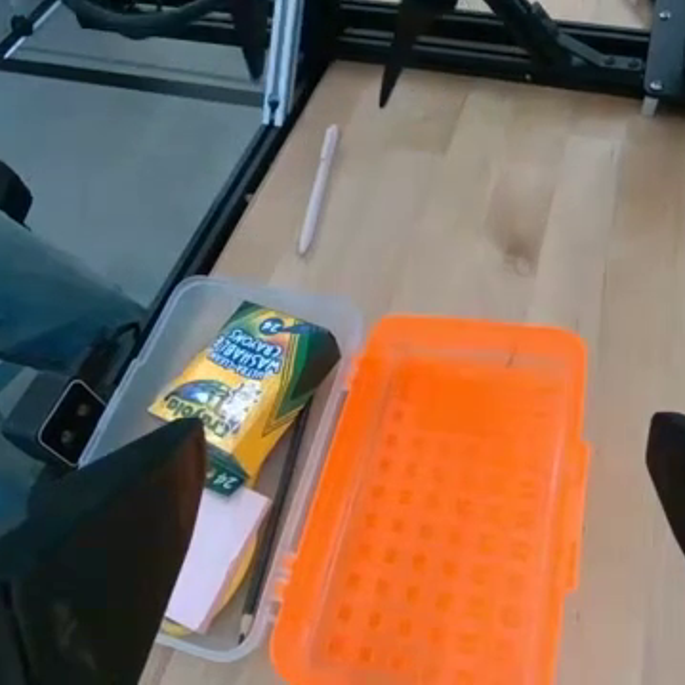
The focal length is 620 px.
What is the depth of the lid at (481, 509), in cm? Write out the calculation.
Actual span ≈ 14.4 cm
Edge pixels: (316, 496), (582, 518)
Apparent span = sqrt((582 - 316)^2 + (518 - 496)^2) = 267 px
Depth = focal length * actual span / apparent span = 620 * 14.4 / 267 = 33.4 cm
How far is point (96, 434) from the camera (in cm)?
36.8
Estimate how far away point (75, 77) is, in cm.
208.6
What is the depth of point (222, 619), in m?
0.338
